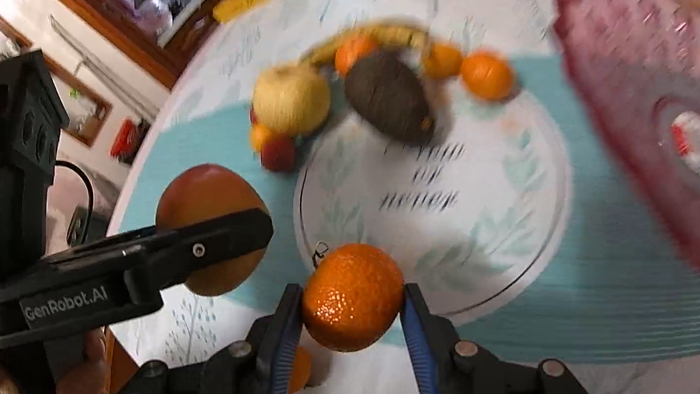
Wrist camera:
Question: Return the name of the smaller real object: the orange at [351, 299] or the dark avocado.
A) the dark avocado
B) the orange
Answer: B

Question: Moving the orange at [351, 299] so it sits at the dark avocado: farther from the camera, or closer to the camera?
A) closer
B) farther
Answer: B

